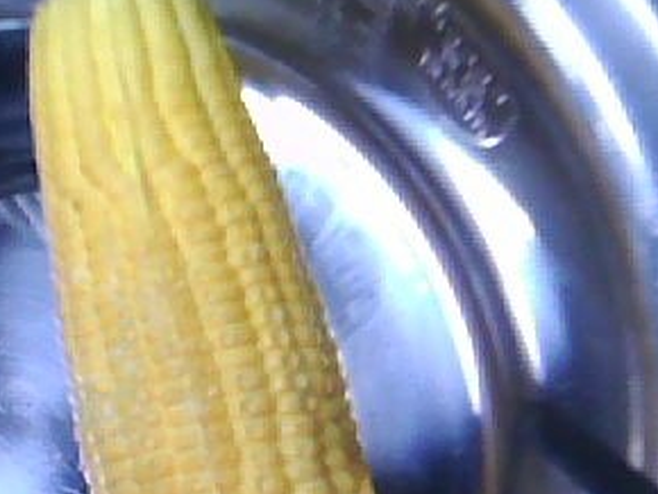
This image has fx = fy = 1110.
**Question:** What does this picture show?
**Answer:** A close-up, slightly blurry view of an ear of yellow corn over a shiny, round metal surface that looks like a plate or sink.

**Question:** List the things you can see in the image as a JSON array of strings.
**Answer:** ["ear of corn", "shiny round metal dish or sink"]

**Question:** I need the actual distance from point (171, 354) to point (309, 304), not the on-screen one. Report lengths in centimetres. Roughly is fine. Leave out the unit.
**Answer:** 3

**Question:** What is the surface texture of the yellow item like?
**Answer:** Bumpy, with kernels in lengthwise rows

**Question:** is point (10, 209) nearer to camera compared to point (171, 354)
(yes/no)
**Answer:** no

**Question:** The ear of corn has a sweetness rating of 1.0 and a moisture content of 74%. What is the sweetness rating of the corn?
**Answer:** The corn's sweetness rating is 1.0.

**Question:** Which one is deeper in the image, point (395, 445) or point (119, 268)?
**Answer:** point (395, 445)

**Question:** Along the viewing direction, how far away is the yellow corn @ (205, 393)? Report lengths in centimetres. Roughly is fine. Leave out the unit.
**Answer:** 18

